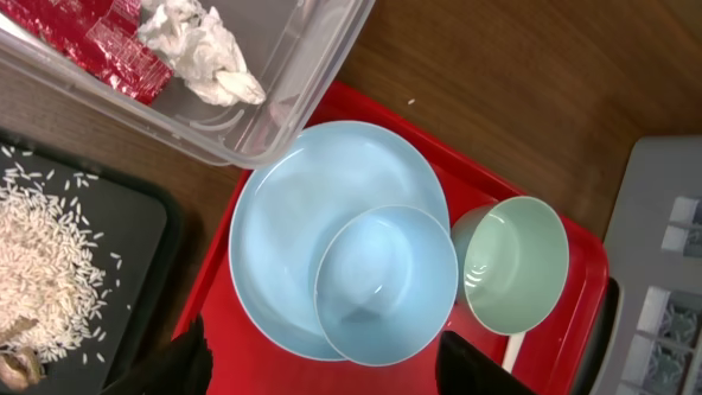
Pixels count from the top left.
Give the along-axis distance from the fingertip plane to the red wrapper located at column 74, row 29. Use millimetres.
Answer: 170 mm.
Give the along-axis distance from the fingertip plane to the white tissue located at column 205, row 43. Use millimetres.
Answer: 177 mm.
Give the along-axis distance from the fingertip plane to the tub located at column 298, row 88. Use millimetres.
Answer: 151 mm.
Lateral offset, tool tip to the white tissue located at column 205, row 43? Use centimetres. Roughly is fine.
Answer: Left by 7 cm.
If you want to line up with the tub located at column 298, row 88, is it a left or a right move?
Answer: Left.
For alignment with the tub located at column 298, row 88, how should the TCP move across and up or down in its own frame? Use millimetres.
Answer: Left by 13 mm, then up by 42 mm.
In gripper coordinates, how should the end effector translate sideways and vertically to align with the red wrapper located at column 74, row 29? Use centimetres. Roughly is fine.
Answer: Left by 14 cm, then up by 7 cm.
